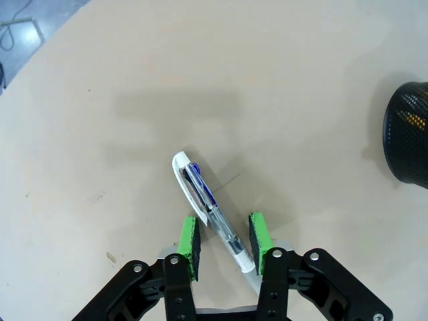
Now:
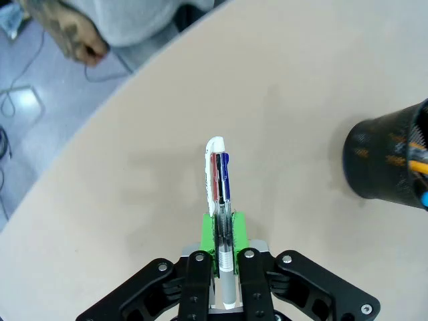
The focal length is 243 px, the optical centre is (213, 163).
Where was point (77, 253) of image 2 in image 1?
[28, 199]
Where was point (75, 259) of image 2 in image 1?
[26, 205]
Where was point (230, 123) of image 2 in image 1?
[244, 42]
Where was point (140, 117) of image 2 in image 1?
[121, 23]
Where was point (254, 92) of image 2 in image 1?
[283, 9]
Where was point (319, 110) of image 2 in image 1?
[366, 53]
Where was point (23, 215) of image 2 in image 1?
out of view
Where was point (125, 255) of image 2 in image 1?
[81, 208]
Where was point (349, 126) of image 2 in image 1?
[394, 85]
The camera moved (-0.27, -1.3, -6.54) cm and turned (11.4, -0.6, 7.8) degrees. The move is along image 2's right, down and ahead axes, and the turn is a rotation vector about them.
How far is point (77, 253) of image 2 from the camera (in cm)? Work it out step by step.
In image 1: (28, 199)
Lens distortion: too large to triangulate
Depth ≈ 21.9 cm
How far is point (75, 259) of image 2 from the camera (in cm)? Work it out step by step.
In image 1: (26, 205)
Lens distortion: too large to triangulate
Depth ≈ 21.9 cm
